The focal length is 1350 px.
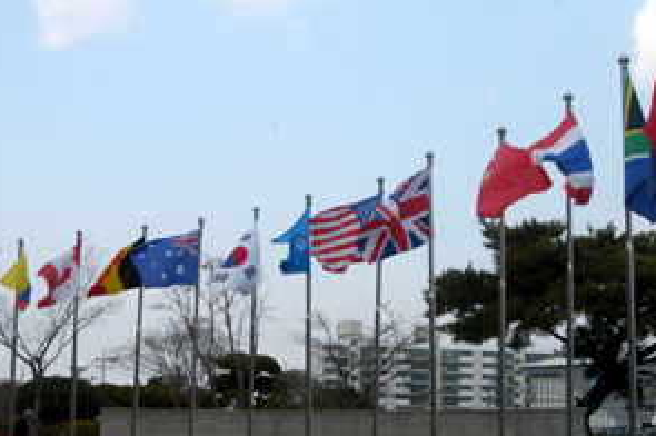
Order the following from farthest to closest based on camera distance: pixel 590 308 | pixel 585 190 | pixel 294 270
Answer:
1. pixel 590 308
2. pixel 294 270
3. pixel 585 190

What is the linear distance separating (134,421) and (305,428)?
5.12 meters

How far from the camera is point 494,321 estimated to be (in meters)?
36.2

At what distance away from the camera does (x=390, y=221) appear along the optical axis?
18.8m

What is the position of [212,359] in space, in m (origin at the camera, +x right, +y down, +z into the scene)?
(-4.11, 5.03, 48.13)

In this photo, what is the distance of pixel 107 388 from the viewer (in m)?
48.1

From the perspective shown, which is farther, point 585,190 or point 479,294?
point 479,294

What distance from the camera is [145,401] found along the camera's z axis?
44.0 metres

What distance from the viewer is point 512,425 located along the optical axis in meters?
17.6

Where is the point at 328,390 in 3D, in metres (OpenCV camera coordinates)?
(0.00, 6.79, 53.13)

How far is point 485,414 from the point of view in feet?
59.9

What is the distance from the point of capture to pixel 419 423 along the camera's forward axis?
19.8 meters

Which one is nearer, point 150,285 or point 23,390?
point 150,285

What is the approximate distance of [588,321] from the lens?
35795mm

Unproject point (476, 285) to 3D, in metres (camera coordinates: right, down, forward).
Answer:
(4.22, 1.92, 38.13)

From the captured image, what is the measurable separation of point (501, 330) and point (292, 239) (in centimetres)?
531

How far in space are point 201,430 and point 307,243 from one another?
5.75m

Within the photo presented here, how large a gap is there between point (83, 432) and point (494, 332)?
39.1 feet

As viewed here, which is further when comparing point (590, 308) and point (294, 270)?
point (590, 308)

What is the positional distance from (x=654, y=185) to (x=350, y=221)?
24.0 ft

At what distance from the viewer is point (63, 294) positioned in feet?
84.9

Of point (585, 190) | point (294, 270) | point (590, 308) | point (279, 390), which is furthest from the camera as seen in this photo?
point (279, 390)

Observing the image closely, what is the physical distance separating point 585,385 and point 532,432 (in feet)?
89.7
